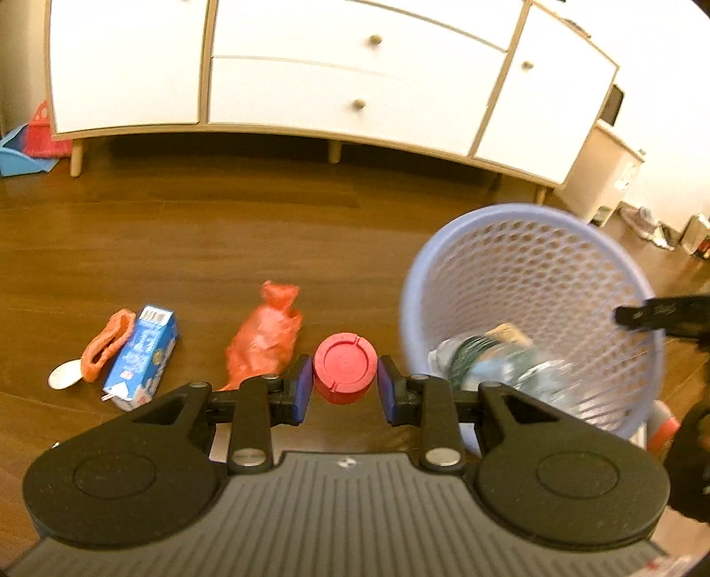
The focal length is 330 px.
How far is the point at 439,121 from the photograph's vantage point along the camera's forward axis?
651 millimetres

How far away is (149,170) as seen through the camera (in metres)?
0.640

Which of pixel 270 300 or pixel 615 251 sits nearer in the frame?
pixel 615 251

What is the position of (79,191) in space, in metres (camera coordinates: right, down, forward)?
(-0.593, -0.197, 0.541)

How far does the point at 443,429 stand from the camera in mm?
70

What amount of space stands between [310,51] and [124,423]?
641 millimetres

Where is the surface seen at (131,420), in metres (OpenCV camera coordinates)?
(-0.054, 0.036, 0.065)

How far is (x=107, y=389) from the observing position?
255 mm

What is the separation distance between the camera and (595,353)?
0.257 m

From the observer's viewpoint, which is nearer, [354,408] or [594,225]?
[354,408]

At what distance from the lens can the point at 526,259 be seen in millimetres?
303

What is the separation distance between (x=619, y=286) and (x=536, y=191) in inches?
32.15

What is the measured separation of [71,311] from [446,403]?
1.626ft

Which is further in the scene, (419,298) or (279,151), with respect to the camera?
(279,151)

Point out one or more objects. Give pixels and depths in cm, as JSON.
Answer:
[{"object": "blue carton", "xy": [141, 355], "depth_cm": 29.5}]

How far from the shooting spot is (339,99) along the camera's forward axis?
589mm

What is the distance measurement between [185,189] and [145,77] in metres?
0.258

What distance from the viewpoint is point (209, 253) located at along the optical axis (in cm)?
49.5
